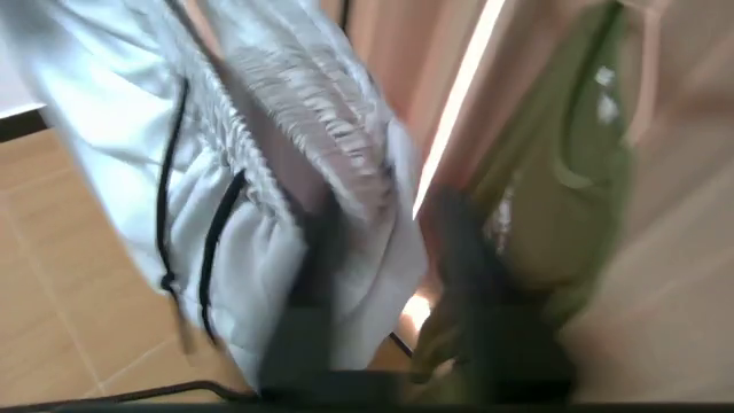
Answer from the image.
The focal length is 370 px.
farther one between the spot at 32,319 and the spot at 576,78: the spot at 32,319
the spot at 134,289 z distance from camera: 1144 mm
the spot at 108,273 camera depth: 1162 mm
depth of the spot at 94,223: 1250 mm
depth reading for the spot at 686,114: 481 mm
